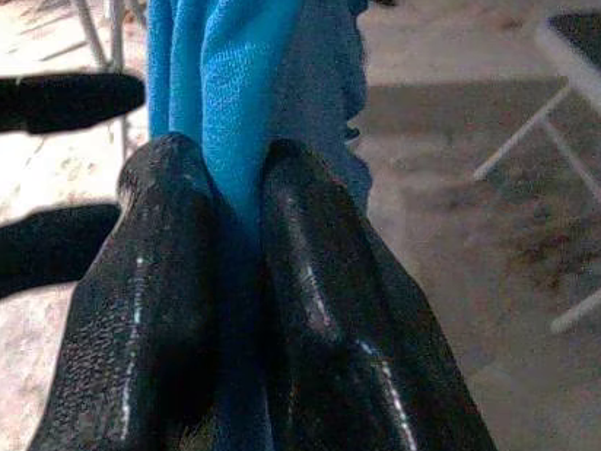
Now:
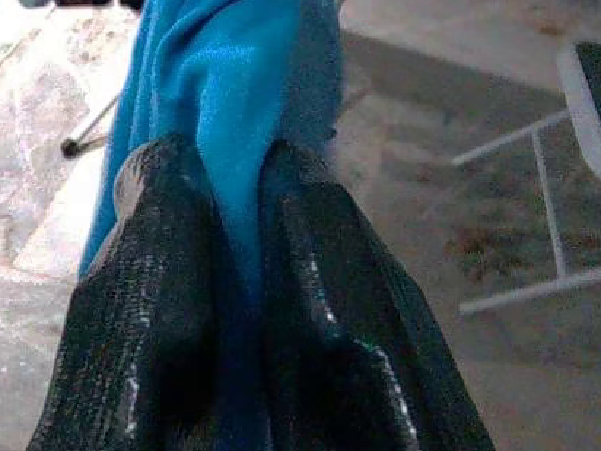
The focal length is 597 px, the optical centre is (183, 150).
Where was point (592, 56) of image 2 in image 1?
[570, 24]
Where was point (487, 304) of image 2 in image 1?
[580, 311]
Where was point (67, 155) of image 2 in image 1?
hidden
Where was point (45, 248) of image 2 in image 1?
hidden
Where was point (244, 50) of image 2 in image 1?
moved
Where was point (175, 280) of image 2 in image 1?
on the gripper
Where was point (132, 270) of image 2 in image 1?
on the gripper
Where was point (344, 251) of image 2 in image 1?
on the gripper
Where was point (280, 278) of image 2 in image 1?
on the gripper
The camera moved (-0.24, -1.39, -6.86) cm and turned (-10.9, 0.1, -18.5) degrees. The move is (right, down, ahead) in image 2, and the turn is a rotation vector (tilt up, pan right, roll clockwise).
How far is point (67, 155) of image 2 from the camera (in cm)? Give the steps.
In image 1: hidden, so can't triangulate
Depth by eye ≈ 120.2 cm
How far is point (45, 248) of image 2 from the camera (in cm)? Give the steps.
In image 1: hidden, so can't triangulate
Depth by eye ≈ 105.3 cm
